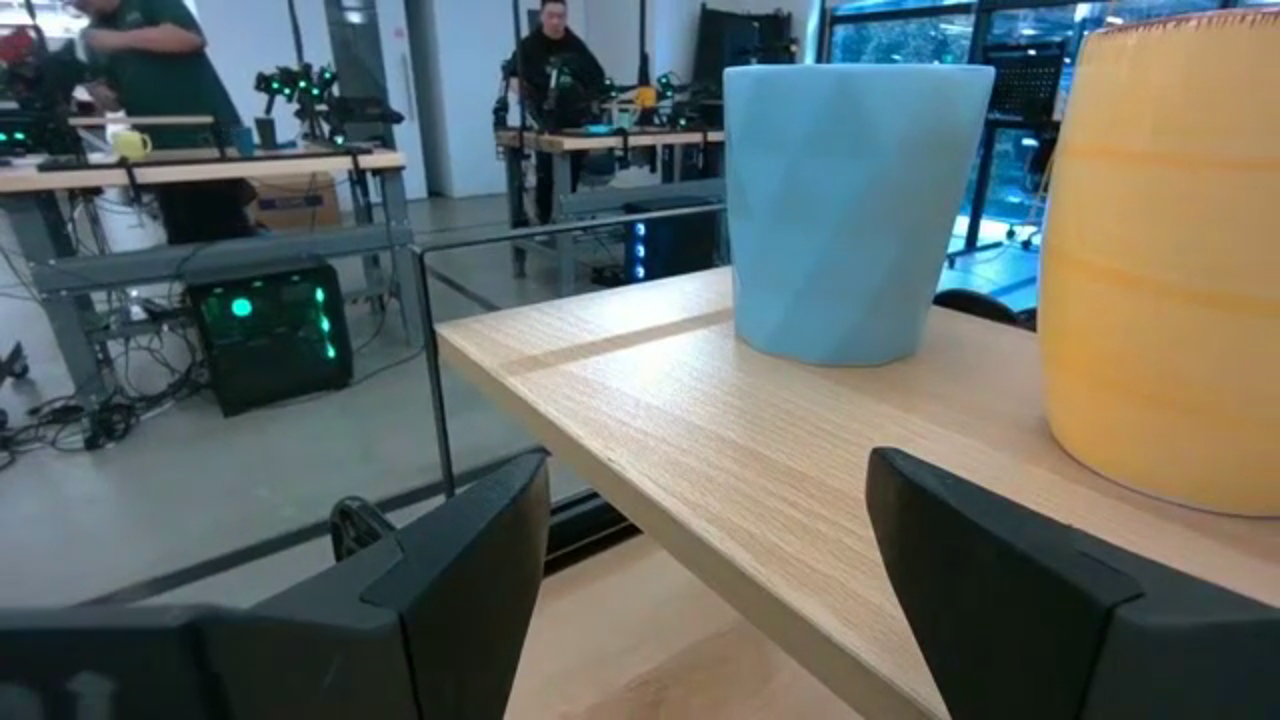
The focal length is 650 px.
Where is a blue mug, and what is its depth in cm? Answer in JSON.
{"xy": [851, 201], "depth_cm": 20.4}
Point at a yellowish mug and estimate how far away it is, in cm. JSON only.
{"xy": [1171, 261], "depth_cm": 13.6}
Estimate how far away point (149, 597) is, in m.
1.548
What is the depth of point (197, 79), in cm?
227.7
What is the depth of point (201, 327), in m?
2.240
